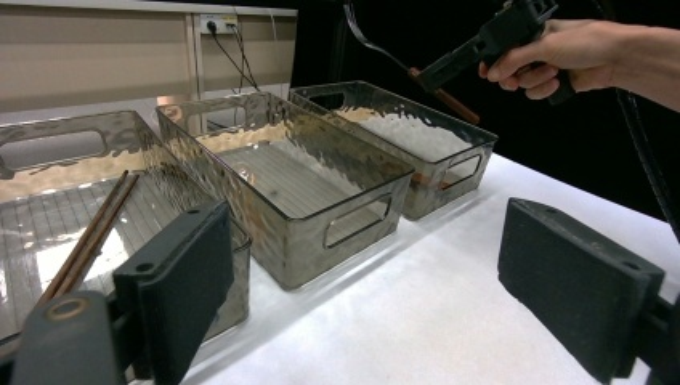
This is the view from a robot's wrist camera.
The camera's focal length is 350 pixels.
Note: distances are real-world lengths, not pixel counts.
**Can you estimate how far point x=335, y=308 is from point x=239, y=217? Tell me briefly.**
Around 116 mm, point to point.

**Looking at this photo, is point x=603, y=247 or point x=40, y=259 farther from where the picture was taken? Tell me briefly.**
Probably point x=40, y=259.

**Of point x=105, y=148 and point x=335, y=308, which lies nearer to the camera? Tell me briefly.**
Looks like point x=335, y=308.

**Is point x=515, y=141 more remote from the camera than point x=239, y=217? Yes or no?**
yes

**Can you tell how far point x=259, y=50 is from the camera? Tell me briefly.**
Point x=259, y=50 sits about 1707 mm away.

